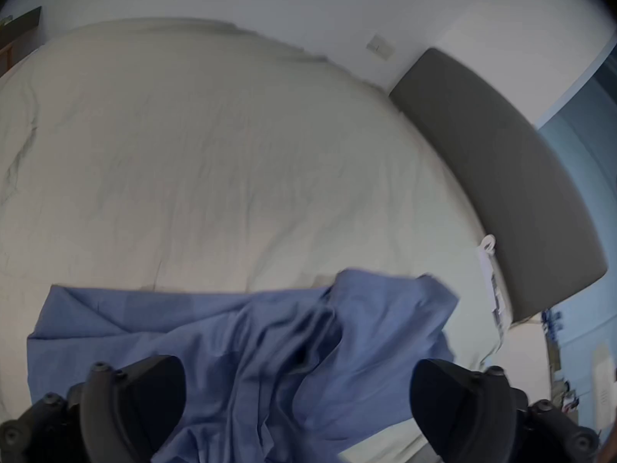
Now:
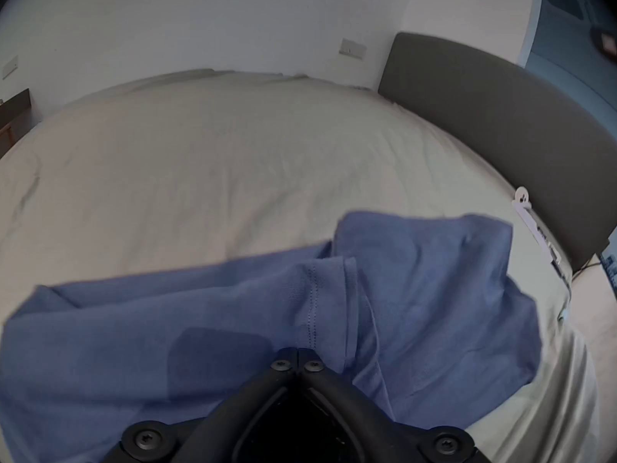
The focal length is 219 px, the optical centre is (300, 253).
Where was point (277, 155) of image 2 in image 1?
[291, 167]
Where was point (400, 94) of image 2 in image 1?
[410, 107]
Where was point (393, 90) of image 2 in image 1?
[405, 100]
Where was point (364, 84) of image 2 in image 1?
[379, 83]
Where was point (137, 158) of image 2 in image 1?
[147, 130]
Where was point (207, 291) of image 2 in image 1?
[233, 321]
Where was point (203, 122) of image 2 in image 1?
[220, 98]
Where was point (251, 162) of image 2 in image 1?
[267, 171]
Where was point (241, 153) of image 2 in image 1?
[258, 156]
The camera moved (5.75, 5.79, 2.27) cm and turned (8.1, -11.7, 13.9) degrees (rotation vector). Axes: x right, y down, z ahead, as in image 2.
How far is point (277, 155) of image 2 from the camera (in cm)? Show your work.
In image 1: (291, 167)
Lens distortion: too large to triangulate
Estimated depth ≈ 28.5 cm
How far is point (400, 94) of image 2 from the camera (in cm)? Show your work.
In image 1: (410, 107)
Lens distortion: too large to triangulate
Estimated depth ≈ 99.0 cm
